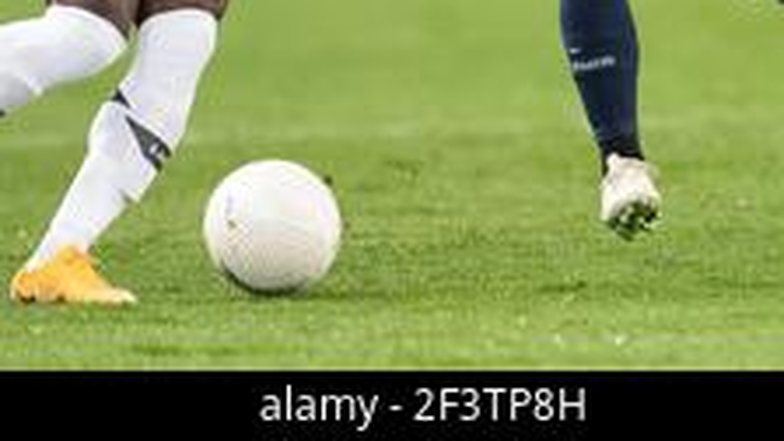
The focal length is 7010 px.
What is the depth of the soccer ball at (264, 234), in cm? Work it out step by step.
Edges: (201, 226), (343, 226)
Real size ≈ 30.7 cm
Size in pixels = 343 - 201 = 142 px
Depth = focal length × real size / size in pixels = 7010 × 30.7 / 142 = 1515.5 cm
